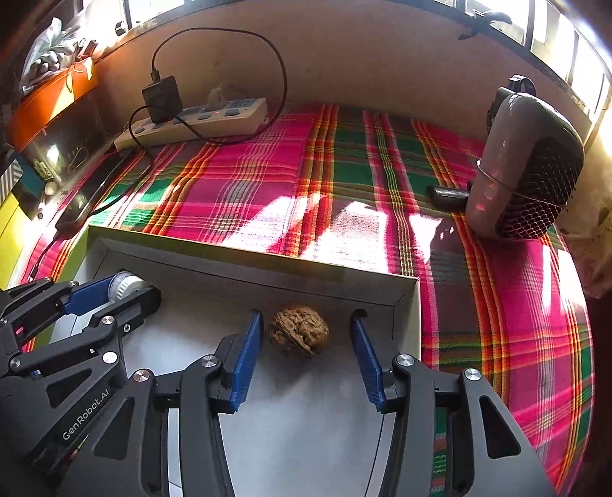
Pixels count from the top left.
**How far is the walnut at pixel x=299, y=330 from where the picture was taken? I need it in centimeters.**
10.4 cm

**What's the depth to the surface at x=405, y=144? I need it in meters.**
0.245 m

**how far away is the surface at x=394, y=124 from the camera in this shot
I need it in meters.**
0.279 m

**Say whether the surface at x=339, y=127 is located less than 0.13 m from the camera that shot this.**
no

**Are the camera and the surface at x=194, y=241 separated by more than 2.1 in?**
yes

